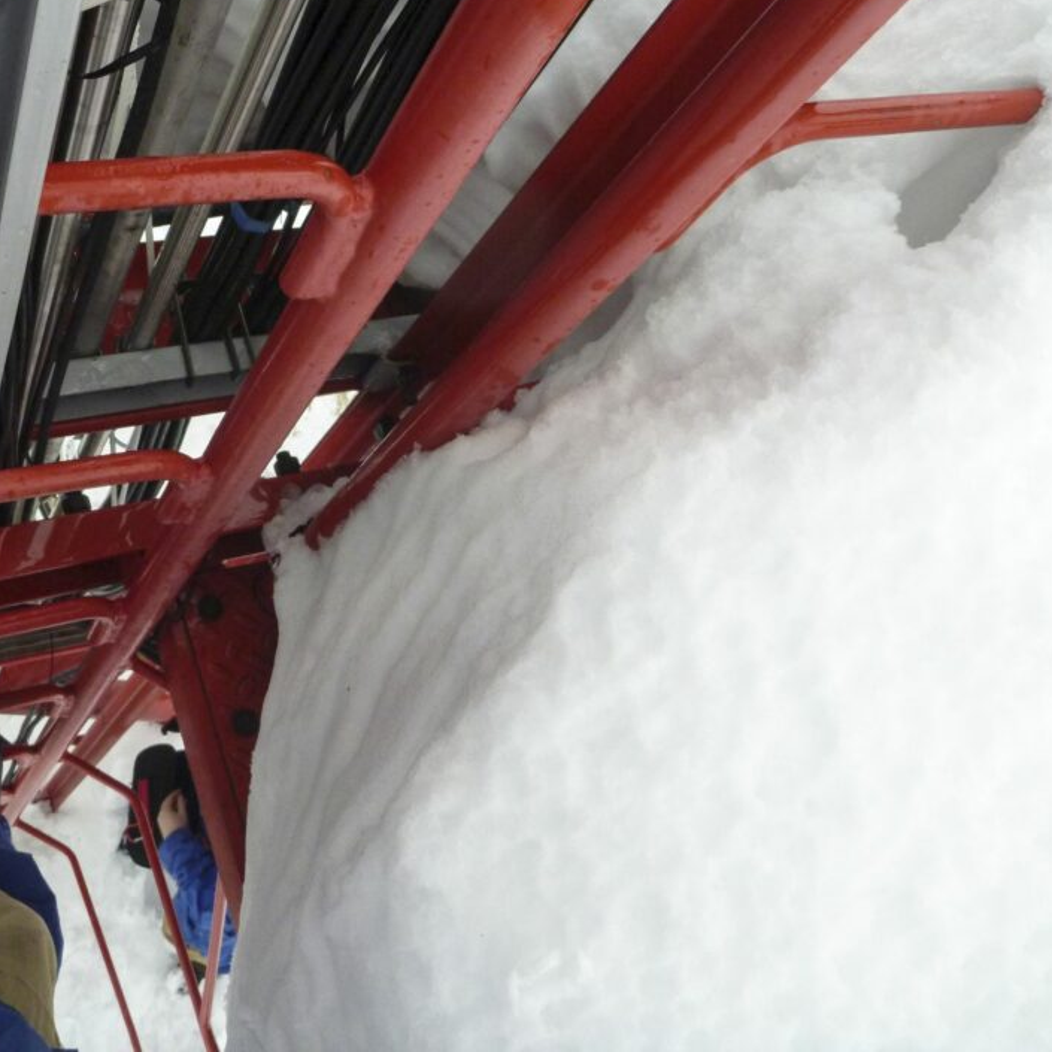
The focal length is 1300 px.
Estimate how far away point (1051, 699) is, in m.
1.06
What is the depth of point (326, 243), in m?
1.02
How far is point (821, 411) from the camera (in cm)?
110.5
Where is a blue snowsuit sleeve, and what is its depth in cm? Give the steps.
Position in the image: (196, 891)
Opposite edges: (176, 830), (220, 972)
Size in the image = sqrt((220 - 176)^2 + (972 - 830)^2) = 149 px
Physical size: about 34.4 cm
Depth = focal length * physical size / size in the image = 1300 * 34.4 / 149 = 300.1 cm
